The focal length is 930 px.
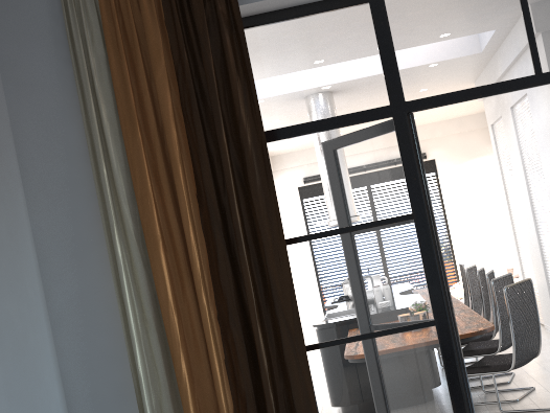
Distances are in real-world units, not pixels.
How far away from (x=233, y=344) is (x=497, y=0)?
2.02 m

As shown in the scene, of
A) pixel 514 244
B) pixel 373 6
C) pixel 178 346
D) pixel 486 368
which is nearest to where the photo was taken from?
pixel 178 346

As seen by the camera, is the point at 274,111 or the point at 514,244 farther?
the point at 514,244

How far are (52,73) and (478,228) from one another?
13238mm

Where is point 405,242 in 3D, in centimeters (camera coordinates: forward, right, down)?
(435, 62, 17)

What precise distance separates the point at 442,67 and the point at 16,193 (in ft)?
6.70

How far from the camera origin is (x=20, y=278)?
4048mm

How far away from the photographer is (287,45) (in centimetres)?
444

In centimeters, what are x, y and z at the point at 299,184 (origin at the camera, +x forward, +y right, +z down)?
(441, 12, -10)

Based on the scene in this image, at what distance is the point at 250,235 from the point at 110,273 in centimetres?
68

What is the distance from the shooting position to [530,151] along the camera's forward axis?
33.3ft

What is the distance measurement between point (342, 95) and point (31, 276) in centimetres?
164

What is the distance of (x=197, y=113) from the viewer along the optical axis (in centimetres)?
415

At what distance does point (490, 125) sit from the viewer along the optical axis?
12.4m

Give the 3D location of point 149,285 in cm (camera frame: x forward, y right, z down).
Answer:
(418, -56, 36)

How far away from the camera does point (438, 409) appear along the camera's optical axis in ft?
14.1

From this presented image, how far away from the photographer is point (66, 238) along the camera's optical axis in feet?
14.1

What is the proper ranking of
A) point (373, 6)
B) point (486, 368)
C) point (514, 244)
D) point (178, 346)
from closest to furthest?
point (178, 346) → point (373, 6) → point (486, 368) → point (514, 244)

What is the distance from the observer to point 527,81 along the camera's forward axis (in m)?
4.31

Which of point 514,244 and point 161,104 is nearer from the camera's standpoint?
point 161,104

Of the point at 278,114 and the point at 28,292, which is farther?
the point at 278,114

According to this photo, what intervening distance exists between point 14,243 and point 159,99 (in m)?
0.88

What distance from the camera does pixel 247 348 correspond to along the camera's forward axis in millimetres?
4087
